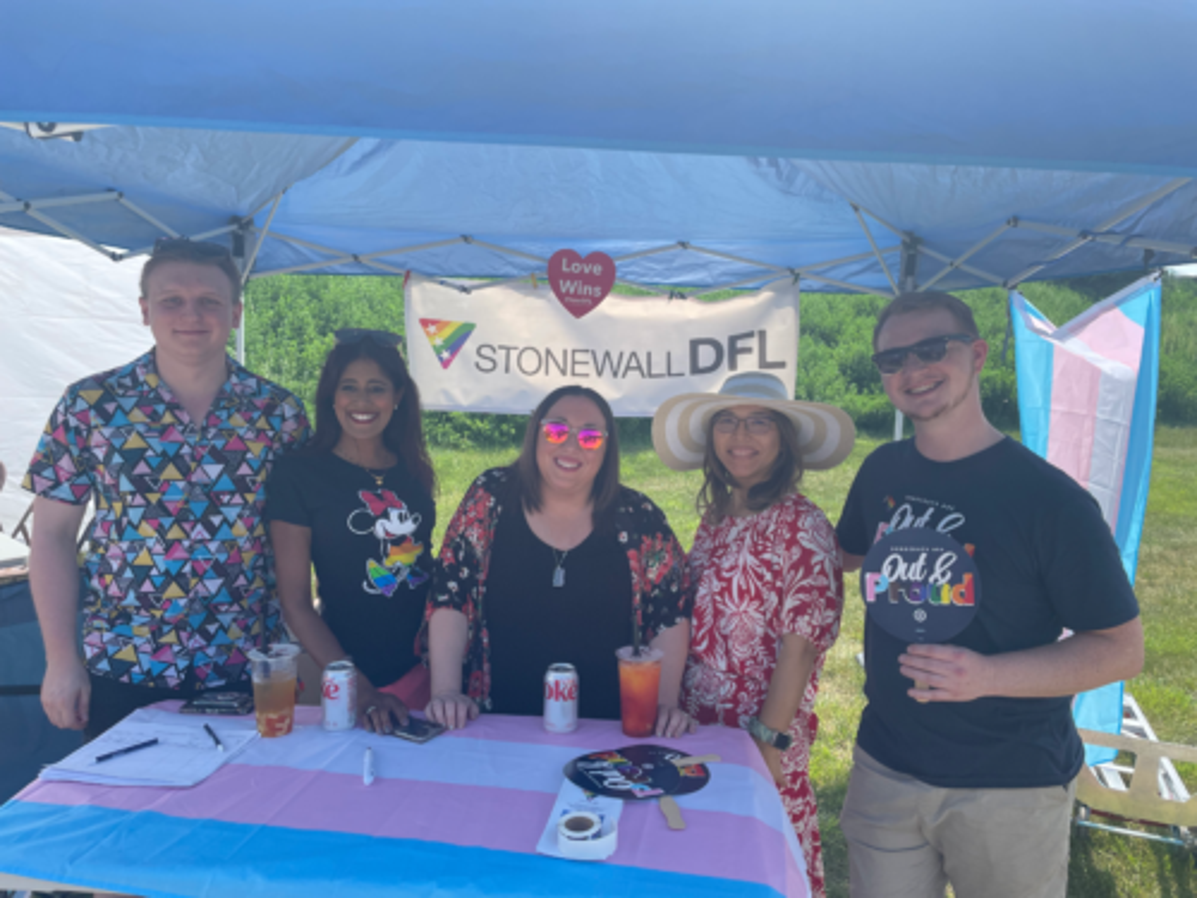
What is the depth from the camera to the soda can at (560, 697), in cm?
161.8
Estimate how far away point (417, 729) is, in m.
1.610
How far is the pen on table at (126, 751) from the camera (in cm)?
149.9
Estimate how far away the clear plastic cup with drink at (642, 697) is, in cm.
158.9
